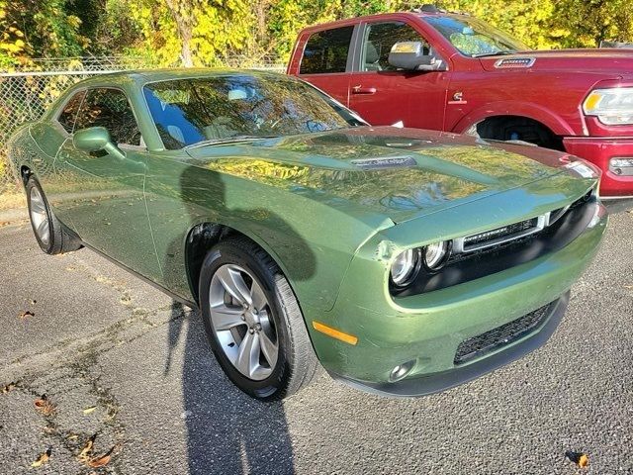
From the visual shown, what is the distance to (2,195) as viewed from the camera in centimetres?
677

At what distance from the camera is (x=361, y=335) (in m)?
1.98

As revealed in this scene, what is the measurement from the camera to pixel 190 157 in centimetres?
283

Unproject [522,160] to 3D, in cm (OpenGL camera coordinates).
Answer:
(108, 40, -280)

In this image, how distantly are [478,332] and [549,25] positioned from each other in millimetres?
12493

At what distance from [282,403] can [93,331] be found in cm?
151

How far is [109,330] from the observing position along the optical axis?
340cm

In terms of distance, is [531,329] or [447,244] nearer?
[447,244]

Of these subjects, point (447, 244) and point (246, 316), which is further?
point (246, 316)

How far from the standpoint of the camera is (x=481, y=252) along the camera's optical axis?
7.45 feet

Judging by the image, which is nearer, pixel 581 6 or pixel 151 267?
pixel 151 267

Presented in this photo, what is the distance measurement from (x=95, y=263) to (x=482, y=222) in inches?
142

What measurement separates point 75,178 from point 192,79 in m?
1.06

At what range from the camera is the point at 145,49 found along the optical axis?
10797 millimetres

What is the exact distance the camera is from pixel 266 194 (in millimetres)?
2297

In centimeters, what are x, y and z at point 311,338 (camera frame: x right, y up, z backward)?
(-2, -42, -221)

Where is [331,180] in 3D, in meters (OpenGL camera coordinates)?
(0.07, 0.25, -2.34)

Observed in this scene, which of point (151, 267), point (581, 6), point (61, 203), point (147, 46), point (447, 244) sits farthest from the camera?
point (581, 6)

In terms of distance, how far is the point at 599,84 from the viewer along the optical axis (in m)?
3.92

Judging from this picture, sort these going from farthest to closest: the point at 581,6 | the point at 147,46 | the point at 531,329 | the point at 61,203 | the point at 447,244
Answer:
the point at 581,6, the point at 147,46, the point at 61,203, the point at 531,329, the point at 447,244

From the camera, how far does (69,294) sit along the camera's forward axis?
398cm

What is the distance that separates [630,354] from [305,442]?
6.07 feet

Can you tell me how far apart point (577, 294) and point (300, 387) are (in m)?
2.23
